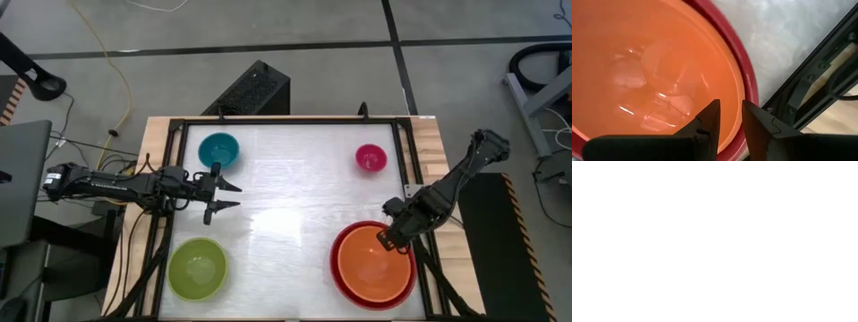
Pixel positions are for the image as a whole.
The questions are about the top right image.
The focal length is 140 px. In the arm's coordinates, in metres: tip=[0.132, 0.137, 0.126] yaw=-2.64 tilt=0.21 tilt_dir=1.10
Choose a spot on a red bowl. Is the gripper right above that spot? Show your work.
Red bowl: at (751, 80)
Going straight down, the gripper lands at: (735, 61)
Offset right in the picture ≈ 0.017 m
Offset up in the picture ≈ 0.004 m
Picture right, in the arm's axes = (cos(yaw), sin(yaw)) = (cos(-2.64), sin(-2.64)) = (-0.877, -0.481)
Picture up, in the arm's axes = (-sin(yaw), cos(yaw)) = (0.481, -0.877)
Move = offset right · picture right + offset up · picture up = 0.017 · (-0.877, -0.481) + 0.004 · (0.481, -0.877) = (-0.013, -0.012) m
Goal = tip + move = (0.132, 0.137) + (-0.013, -0.012) = (0.119, 0.125) m
Length of the move = √((-0.013)² + (-0.012)²) = 0.018 m
Lined up (within 0.02 m)? 0.018 < 0.02, so yes
